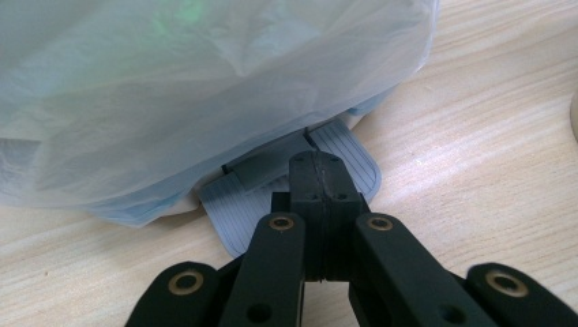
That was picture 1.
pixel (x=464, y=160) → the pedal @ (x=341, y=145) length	6 cm
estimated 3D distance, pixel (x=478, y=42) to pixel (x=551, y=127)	8 cm
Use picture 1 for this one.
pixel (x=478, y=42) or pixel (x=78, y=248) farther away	pixel (x=478, y=42)
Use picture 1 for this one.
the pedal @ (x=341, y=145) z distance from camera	12 cm
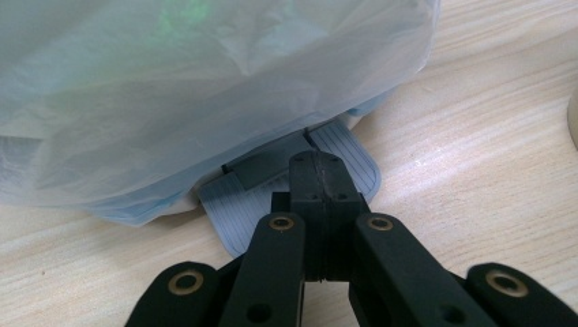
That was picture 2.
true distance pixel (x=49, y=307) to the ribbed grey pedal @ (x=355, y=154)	13 cm
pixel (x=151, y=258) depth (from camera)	12 cm
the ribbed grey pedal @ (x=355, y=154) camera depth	12 cm
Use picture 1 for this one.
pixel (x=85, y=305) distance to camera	11 cm
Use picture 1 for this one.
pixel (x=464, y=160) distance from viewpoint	14 cm
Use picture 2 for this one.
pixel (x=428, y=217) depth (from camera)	12 cm
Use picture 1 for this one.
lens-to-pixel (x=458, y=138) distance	14 cm
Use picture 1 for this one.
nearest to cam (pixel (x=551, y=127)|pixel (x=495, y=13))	pixel (x=551, y=127)
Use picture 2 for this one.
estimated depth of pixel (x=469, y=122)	15 cm
